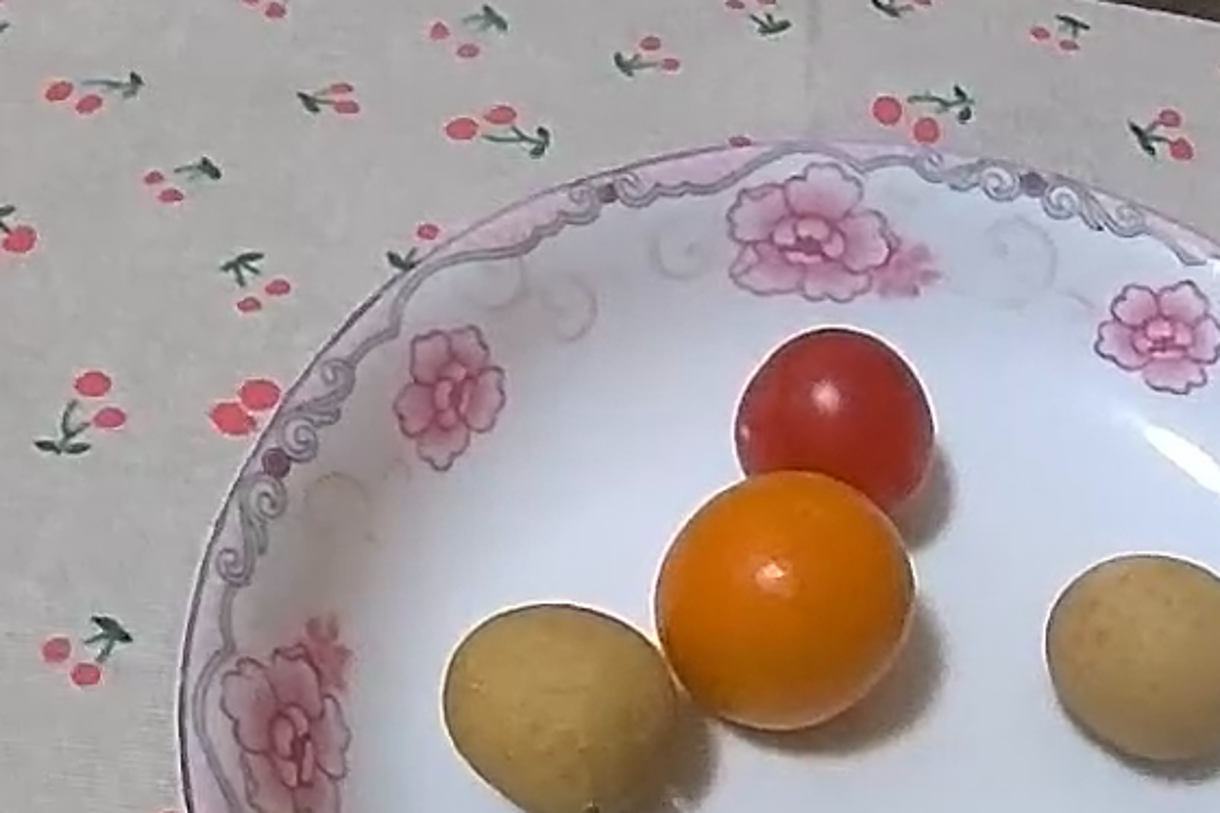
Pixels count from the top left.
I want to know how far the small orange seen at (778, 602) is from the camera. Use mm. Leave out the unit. 199
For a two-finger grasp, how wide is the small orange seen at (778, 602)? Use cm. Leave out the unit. 3
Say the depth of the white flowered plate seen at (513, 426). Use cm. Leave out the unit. 23
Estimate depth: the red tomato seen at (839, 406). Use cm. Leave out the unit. 22
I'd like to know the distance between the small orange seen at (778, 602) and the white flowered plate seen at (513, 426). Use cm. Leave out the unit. 6
